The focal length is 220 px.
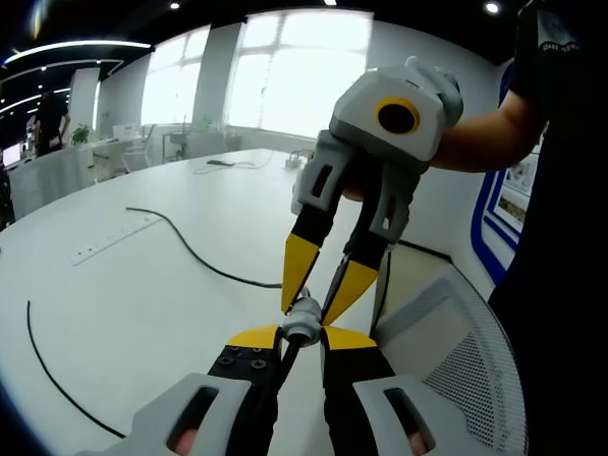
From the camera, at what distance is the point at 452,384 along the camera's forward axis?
0.485 feet

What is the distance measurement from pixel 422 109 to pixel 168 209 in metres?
0.674

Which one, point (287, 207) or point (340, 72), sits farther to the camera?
point (340, 72)

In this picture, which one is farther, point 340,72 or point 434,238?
point 434,238

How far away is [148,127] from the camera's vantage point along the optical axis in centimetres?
284.0

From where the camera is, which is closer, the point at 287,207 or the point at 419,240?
the point at 287,207

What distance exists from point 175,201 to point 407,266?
2101 mm

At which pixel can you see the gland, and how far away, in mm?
(300, 325), 111 mm

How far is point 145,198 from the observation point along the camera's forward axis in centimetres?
60.1

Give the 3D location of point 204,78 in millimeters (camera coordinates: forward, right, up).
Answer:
(2462, -1513, 2294)

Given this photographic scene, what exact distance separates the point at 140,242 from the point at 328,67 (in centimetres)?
256.6

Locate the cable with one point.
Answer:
[292, 352]

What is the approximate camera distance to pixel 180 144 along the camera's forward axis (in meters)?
2.586

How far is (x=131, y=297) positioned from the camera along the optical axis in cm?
26.5

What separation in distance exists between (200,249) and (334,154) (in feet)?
1.272

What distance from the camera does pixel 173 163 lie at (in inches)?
42.64

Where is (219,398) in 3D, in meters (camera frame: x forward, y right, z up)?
(0.047, -0.026, -0.053)

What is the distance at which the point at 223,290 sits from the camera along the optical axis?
344 mm

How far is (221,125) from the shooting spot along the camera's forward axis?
2.664m
